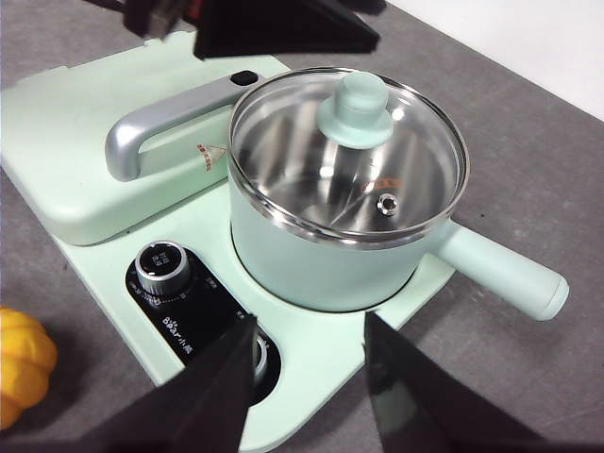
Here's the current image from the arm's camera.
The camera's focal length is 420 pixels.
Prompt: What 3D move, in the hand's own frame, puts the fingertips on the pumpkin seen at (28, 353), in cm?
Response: 17.7 cm left / 10.0 cm down / 11.7 cm forward

